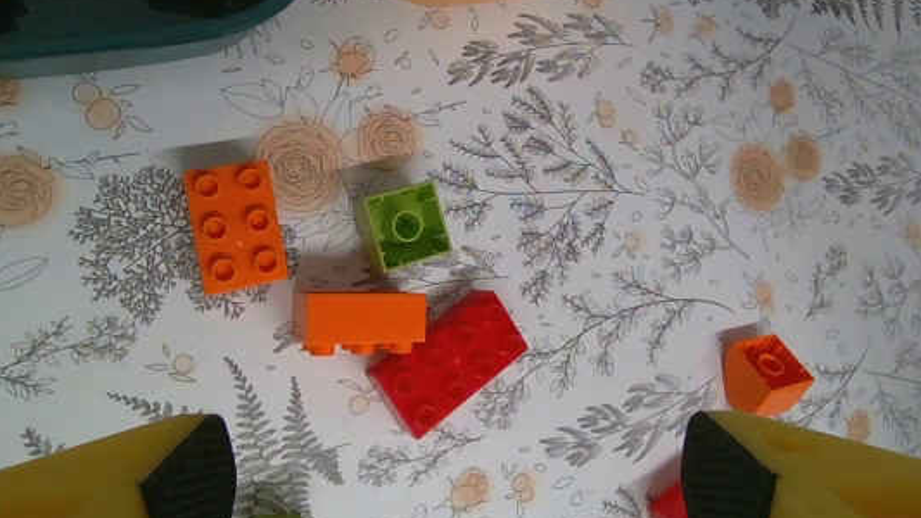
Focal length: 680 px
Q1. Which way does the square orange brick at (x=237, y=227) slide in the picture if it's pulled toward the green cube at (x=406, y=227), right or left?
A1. right

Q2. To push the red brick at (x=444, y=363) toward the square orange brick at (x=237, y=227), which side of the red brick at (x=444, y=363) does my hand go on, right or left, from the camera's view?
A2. right

